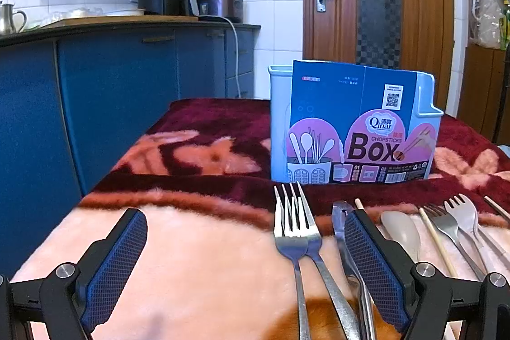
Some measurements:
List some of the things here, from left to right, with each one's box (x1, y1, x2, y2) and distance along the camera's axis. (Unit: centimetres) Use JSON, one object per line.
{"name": "blue chopsticks box", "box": [272, 61, 443, 184], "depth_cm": 24.3}
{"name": "spoon", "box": [380, 211, 420, 263], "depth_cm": 18.6}
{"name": "silver metal fork", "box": [423, 204, 486, 281], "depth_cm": 18.7}

